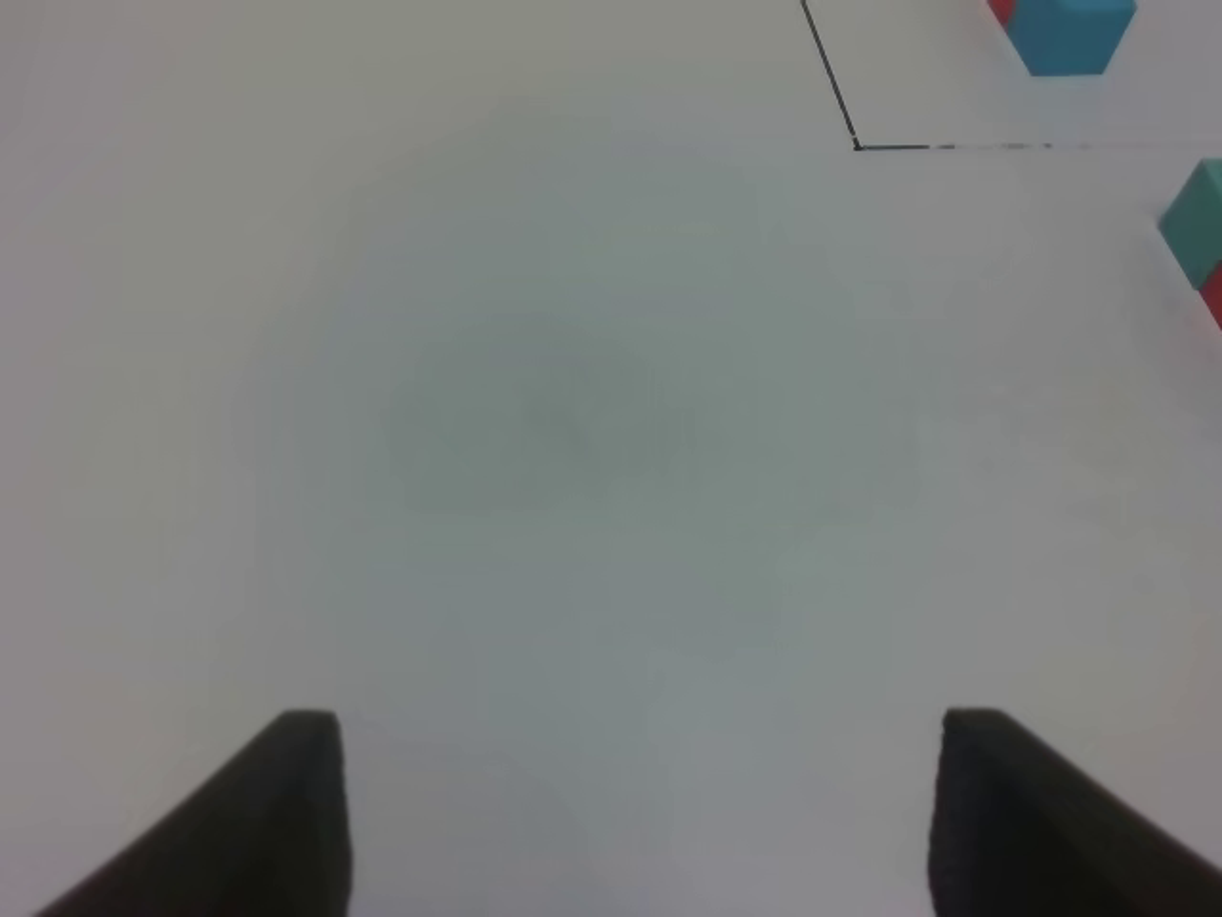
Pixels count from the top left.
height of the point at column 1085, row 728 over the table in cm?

0.0 cm

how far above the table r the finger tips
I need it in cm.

22.9 cm

